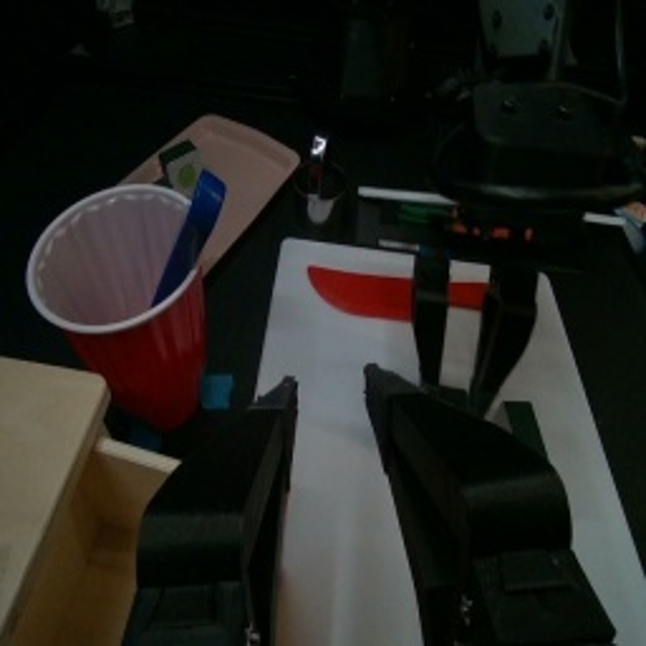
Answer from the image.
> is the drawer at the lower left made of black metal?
no, it's light wood
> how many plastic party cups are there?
one
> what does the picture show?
A dim view past black gripper fingers of a dark table with a white board holding a red blade-shaped piece, a red cup with a blue item in it, a pinkish tray, an open wooden drawer and a second black gripper.
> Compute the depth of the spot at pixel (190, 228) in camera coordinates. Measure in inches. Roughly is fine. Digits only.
7
